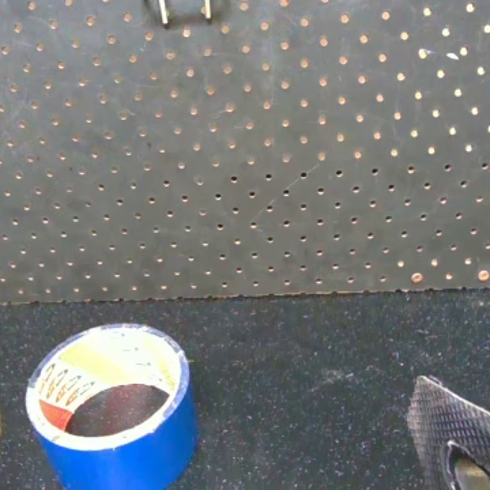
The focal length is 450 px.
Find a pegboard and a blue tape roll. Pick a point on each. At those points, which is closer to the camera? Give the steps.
Pegboard: at (300, 147), depth: about 31.8 cm
Blue tape roll: at (136, 458), depth: about 21.5 cm
Depths: 21.5 < 31.8
Closer: blue tape roll
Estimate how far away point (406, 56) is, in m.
0.29
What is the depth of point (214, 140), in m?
0.32
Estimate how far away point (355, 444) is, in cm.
24.9
